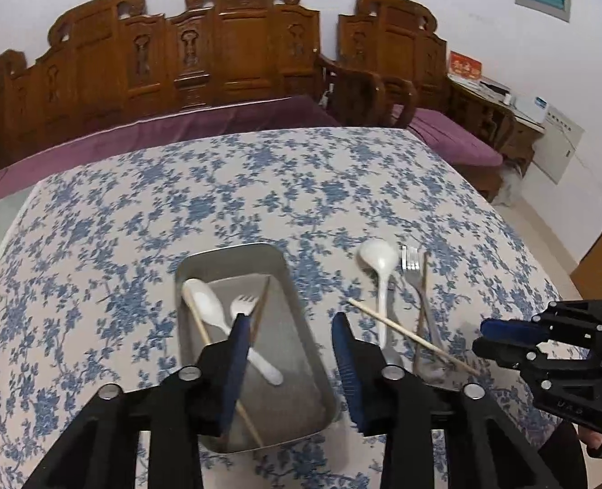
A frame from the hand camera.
Q: By what amount is the surface at (264, 438) deeper than the surface at (495, 427)? Reply in plain English.
A: Around 166 millimeters, I think.
Q: I'm wondering how far the surface at (264, 438) is from the surface at (495, 427). Reply in plain English.
A: I get 231 millimeters.
Q: Out of the surface at (112, 374) and the surface at (200, 78), which is closer in? Reply in plain English.
A: The surface at (112, 374) is closer to the camera.
Q: how far away is the surface at (166, 89) from the camera in this shot
Reply in plain English.
A: About 984 millimeters.
Q: Find the depth of the surface at (224, 185). Reply in plain English.
A: 475 millimeters, roughly.
Q: Depth of the surface at (392, 395) from the viewer? Reply in plain English.
A: 68 millimeters or so.
Q: How far is the surface at (392, 395) located from the surface at (224, 185)? Reply in plain English.
A: Straight line: 464 millimeters.
